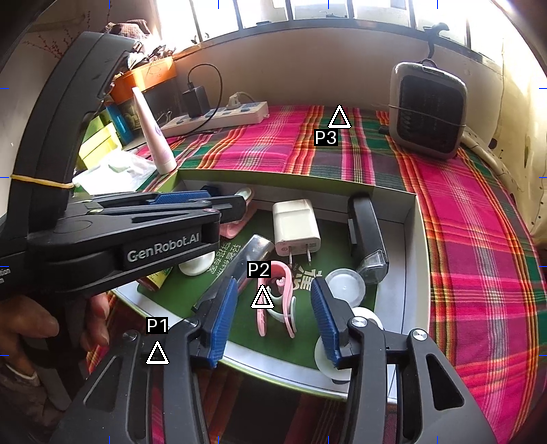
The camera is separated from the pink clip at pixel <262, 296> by 12 centimeters.
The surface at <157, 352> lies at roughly 6 centimeters from the camera.
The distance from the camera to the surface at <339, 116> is 35 centimeters.
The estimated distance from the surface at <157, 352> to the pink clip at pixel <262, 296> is 7 centimeters.
